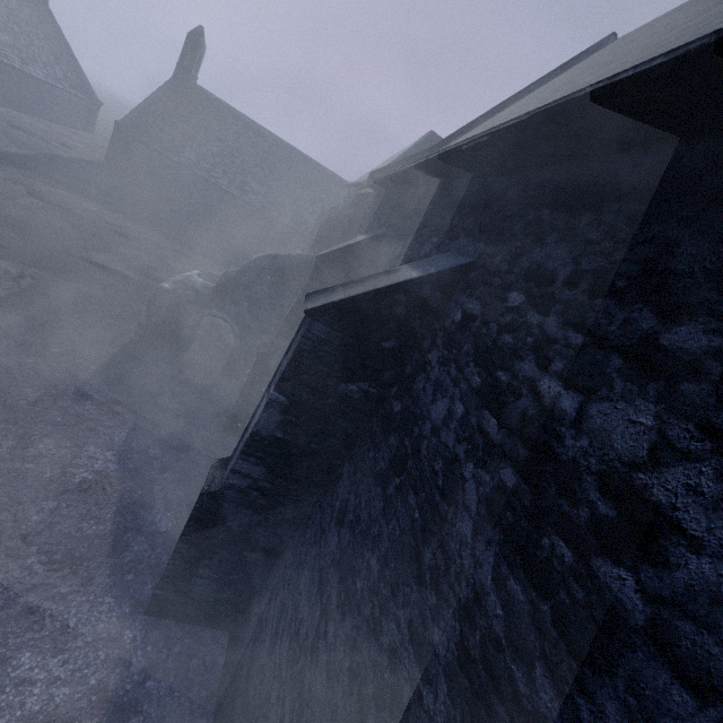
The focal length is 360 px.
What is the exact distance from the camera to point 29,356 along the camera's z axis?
7680 mm

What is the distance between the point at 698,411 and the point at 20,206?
19.9m

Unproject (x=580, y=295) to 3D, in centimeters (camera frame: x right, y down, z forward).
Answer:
(124, -38, 205)

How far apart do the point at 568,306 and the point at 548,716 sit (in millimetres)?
1865

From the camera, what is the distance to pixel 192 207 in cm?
3073

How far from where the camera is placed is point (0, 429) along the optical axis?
19.7ft

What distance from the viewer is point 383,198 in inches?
373

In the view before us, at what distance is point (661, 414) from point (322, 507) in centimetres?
346

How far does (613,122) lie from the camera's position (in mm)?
2006

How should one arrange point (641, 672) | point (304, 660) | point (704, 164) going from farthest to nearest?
point (304, 660) → point (704, 164) → point (641, 672)

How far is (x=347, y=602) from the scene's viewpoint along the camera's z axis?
2.82 m

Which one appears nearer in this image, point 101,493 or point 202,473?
point 101,493

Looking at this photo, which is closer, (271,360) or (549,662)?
(549,662)

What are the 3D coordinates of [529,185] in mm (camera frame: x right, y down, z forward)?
(1431, -1499, 3084)

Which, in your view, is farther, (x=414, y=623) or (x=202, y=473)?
(x=202, y=473)

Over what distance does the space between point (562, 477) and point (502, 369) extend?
0.85 metres

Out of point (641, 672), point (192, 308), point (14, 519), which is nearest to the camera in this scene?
point (641, 672)

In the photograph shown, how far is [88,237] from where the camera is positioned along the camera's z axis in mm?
14562

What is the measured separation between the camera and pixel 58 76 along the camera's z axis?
105 feet

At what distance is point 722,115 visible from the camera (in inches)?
63.2

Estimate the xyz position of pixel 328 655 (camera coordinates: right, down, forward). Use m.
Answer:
(-0.25, 2.24, 2.75)

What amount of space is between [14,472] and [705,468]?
7907 millimetres

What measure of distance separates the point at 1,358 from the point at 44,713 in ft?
21.2
